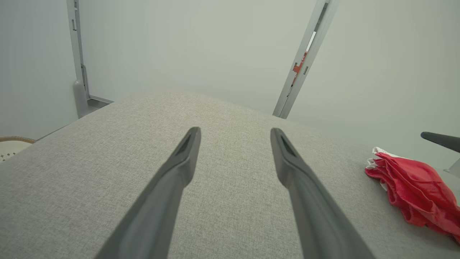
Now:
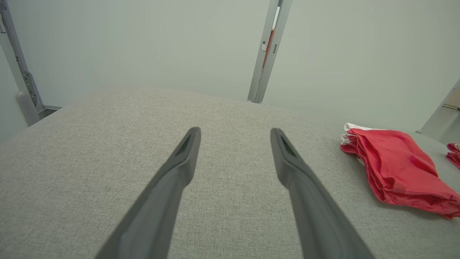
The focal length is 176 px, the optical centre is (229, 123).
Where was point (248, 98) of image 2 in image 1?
[274, 113]
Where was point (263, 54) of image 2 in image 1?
[294, 74]
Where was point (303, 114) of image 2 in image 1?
[329, 135]
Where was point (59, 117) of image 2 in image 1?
[119, 108]
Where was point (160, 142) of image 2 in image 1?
[203, 140]
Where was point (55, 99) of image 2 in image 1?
[102, 91]
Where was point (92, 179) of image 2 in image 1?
[151, 162]
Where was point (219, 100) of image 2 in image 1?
[251, 111]
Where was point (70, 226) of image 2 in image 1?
[135, 195]
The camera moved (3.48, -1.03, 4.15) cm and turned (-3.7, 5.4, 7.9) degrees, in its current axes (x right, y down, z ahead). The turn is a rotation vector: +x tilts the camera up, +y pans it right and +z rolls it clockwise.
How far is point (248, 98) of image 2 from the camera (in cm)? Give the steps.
Same point in image 1: (274, 113)
Lens distortion: small
Corrected for the turn = (274, 113) rotated by (3.7, -5.4, -7.9) degrees = (254, 97)
Shift in x = 254 - 248 = 6 px, too small to triangulate
Estimated depth: about 82.2 cm
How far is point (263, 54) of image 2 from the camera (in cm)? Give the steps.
Same point in image 1: (294, 74)
Lens distortion: small
Corrected for the turn = (294, 74) rotated by (3.7, -5.4, -7.9) degrees = (269, 56)
Shift in x = 269 - 263 = 6 px, too small to triangulate
Estimated depth: about 72.4 cm
